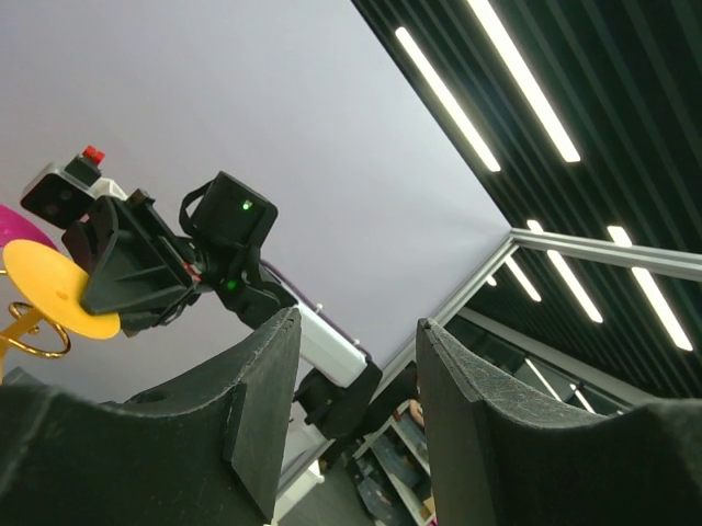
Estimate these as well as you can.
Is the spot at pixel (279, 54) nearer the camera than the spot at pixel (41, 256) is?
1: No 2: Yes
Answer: 1
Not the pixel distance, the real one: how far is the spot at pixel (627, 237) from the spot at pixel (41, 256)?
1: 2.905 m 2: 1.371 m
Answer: 1
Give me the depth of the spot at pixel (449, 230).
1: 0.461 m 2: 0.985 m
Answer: 2
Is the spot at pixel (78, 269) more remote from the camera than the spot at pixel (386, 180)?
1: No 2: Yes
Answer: 1
